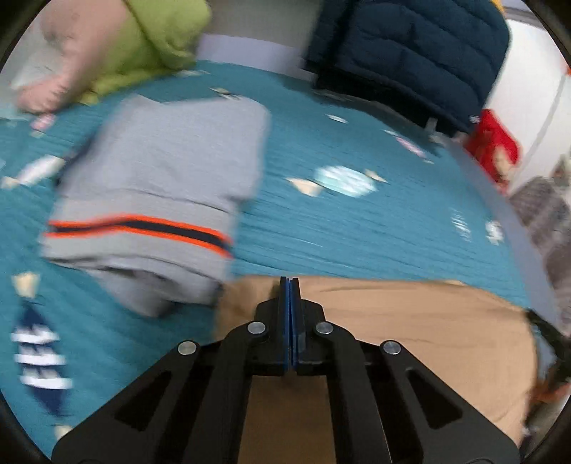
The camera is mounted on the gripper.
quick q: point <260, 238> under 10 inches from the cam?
Yes

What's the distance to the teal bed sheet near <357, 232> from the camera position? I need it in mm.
About 225 millimetres

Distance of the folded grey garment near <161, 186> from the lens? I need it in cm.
About 15.2 centimetres

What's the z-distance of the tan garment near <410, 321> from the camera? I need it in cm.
About 13.0 centimetres

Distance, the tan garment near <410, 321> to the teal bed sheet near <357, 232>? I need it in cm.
About 11.6 centimetres

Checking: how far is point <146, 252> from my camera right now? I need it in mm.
About 111 millimetres

